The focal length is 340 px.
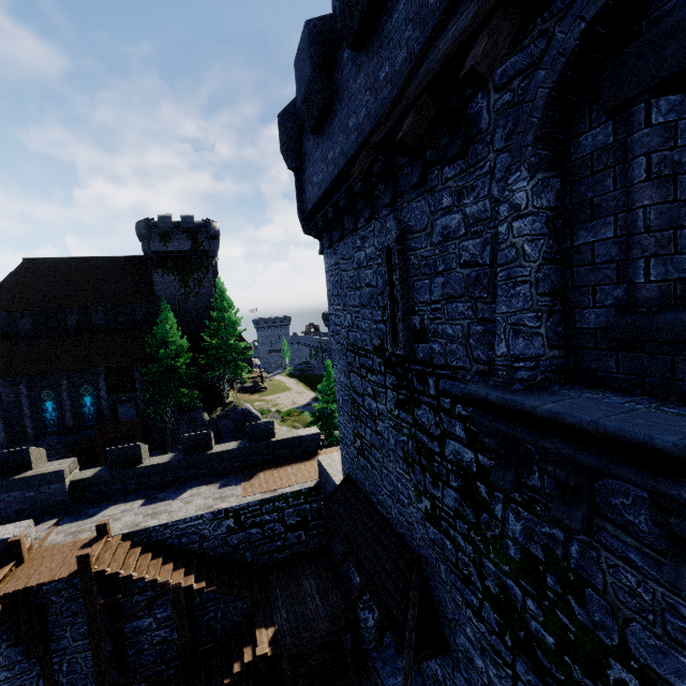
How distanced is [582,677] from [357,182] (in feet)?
27.5

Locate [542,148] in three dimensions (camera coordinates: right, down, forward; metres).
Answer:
(2.17, -2.11, 3.73)

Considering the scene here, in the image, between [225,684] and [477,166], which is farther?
[225,684]

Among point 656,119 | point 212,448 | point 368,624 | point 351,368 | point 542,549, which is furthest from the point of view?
point 212,448

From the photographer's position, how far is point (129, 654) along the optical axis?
488 inches

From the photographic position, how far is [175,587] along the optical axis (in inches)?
437

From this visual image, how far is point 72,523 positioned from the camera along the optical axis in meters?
13.1

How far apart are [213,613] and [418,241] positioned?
1563cm

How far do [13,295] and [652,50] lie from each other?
150 ft

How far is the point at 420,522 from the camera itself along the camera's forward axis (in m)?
7.01

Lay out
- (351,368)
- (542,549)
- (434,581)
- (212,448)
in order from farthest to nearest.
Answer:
1. (212,448)
2. (351,368)
3. (434,581)
4. (542,549)

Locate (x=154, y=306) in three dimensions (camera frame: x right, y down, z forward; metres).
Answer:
(-20.12, -3.96, 36.69)

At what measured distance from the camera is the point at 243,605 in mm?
13680

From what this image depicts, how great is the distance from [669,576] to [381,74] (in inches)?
291

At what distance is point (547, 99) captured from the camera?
11.4ft

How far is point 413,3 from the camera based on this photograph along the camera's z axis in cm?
481

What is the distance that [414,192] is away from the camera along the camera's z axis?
598cm

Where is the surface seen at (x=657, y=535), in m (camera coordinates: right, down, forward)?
(2.76, 1.69, 3.01)

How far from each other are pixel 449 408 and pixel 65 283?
4246 cm

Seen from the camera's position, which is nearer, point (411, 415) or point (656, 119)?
point (656, 119)

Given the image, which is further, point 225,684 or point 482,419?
point 225,684

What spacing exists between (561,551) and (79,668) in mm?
16674

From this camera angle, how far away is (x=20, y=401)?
101 ft
